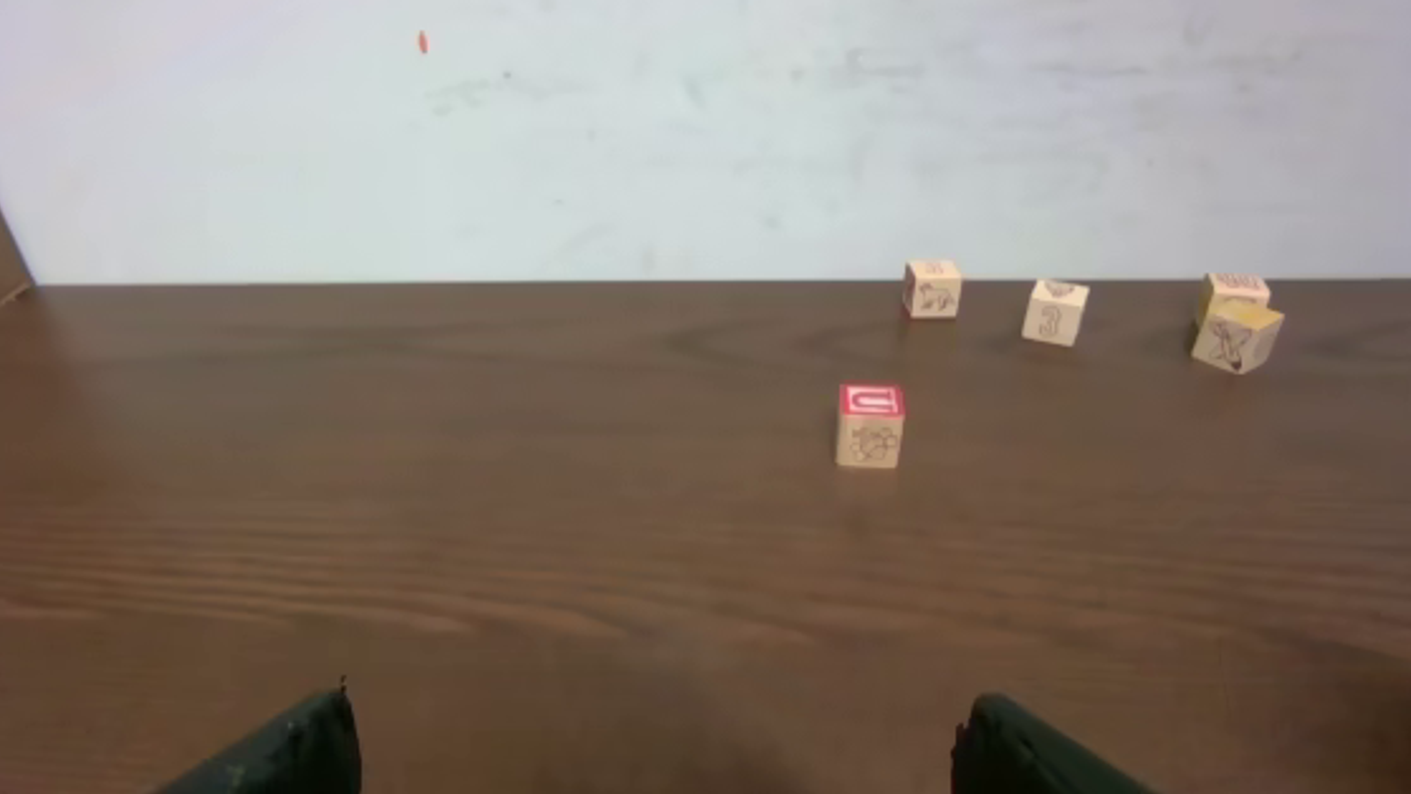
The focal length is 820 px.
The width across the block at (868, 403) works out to 3 centimetres.
